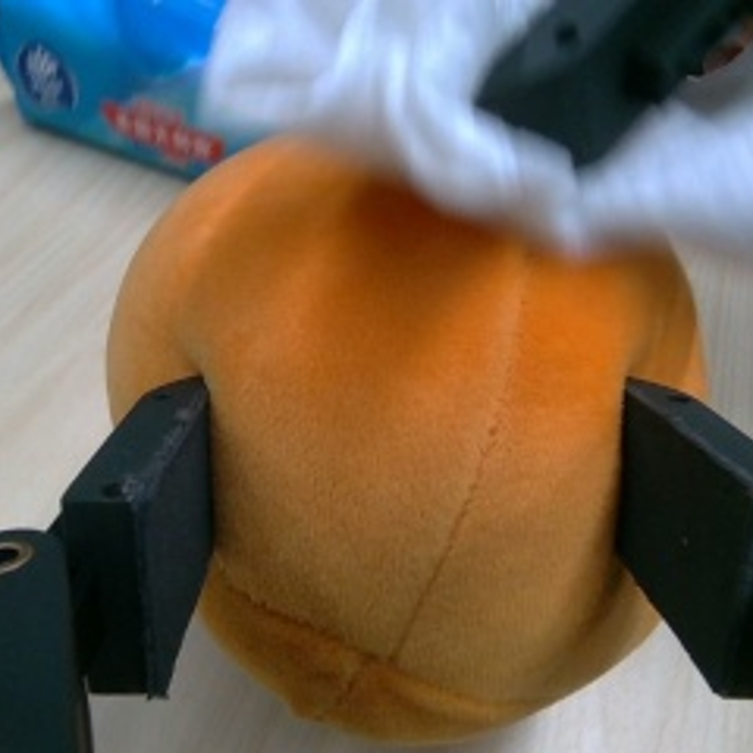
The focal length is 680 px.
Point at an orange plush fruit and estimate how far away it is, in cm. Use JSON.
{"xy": [412, 352], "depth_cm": 8.1}
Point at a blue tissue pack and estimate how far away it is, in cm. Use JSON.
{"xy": [98, 58], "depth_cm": 27.2}
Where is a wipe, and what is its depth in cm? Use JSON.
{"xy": [732, 174], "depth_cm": 8.2}
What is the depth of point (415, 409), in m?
0.08
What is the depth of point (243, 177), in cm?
9.6
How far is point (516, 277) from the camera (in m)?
0.08
